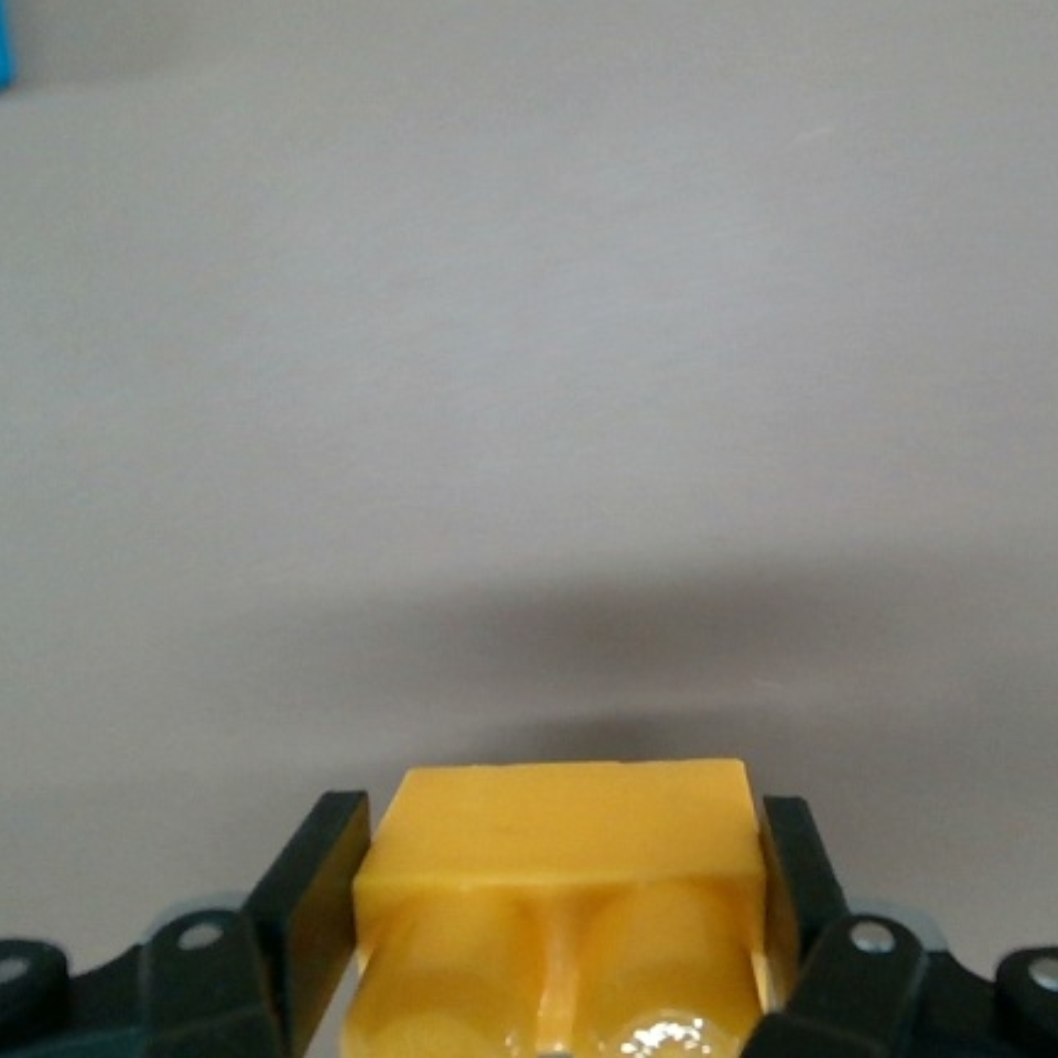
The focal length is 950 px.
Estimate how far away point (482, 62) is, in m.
0.262
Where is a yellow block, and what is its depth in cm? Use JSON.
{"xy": [548, 909], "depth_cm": 13.8}
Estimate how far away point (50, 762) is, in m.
0.266
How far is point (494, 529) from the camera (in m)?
0.267
